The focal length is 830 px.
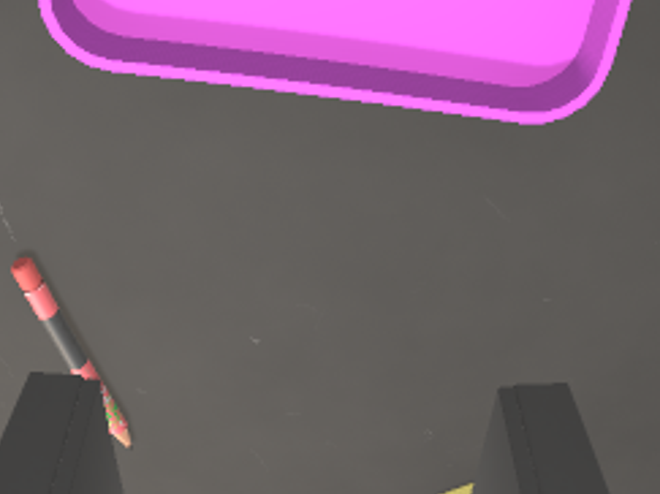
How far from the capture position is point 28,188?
0.983ft

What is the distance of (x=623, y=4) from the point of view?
238 millimetres

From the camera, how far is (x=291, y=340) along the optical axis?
347 mm

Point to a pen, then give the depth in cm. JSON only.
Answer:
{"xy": [63, 337], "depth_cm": 33.4}

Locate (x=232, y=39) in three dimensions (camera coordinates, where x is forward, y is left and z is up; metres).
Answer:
(0.264, 0.032, 0.068)

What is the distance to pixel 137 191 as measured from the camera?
0.302m

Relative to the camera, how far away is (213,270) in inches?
12.76

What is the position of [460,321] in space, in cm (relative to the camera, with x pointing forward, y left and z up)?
(34.3, -5.4, -3.1)

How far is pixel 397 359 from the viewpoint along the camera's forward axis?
35.5 centimetres

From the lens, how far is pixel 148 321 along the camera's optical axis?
340mm

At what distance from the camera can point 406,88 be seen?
261 millimetres
